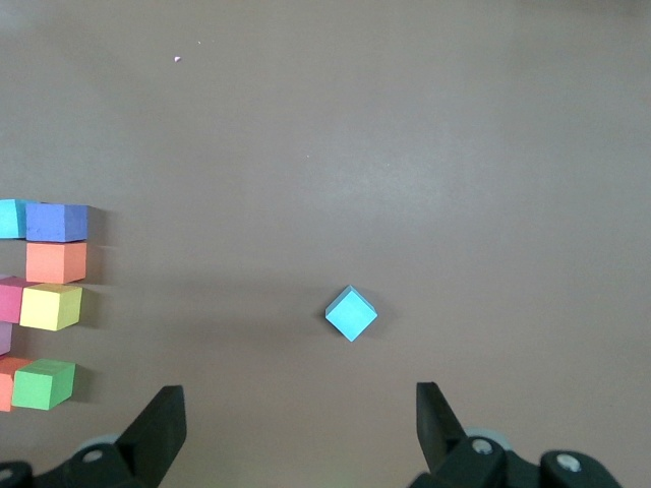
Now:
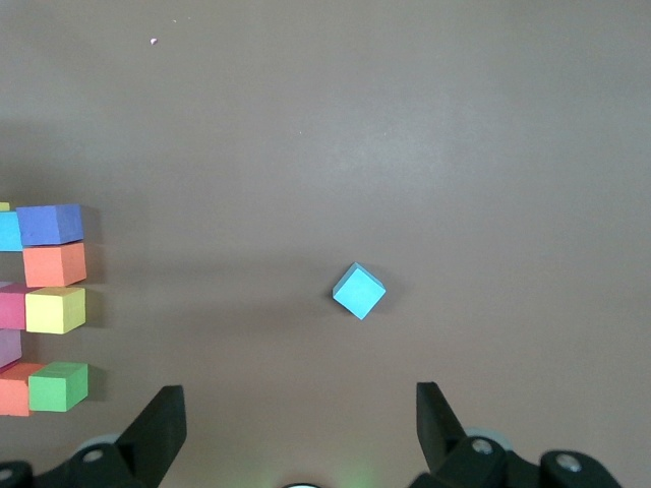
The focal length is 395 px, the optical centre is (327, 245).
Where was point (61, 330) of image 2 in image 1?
[54, 327]
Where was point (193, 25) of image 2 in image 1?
[216, 48]
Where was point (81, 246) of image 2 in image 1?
[84, 246]
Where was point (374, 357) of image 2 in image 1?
[361, 380]
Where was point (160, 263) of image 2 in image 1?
[159, 270]
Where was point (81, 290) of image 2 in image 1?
[79, 289]
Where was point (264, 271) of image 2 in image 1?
[261, 286]
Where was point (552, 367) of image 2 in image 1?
[535, 405]
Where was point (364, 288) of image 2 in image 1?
[357, 310]
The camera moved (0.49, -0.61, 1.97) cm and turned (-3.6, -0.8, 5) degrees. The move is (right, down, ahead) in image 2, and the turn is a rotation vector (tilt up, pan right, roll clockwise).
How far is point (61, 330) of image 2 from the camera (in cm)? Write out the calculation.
Same point in image 1: (54, 327)
Lens distortion: small
Without the rotation = (54, 327) rotated by (3.6, 0.8, -5) degrees = (72, 323)
Parallax in x = 72 - 61 = 11 px
Pixels from centre = 72 - 327 = -255 px
Depth = (focal length * move right - pixels from centre * move ahead) / parallax = (395 * 0.49 - (-255) * 1.97) / 11 = (193.55 - (-502.35)) / 11 = 695.9 / 11 = 63.3 cm
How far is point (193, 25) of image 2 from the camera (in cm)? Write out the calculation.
Same point in image 1: (216, 48)
Lens distortion: small
Without the rotation = (216, 48) rotated by (3.6, 0.8, -5) degrees = (200, 28)
Parallax in x = 200 - 193 = 7 px, too small to triangulate
Depth by eye ~ 61.5 cm
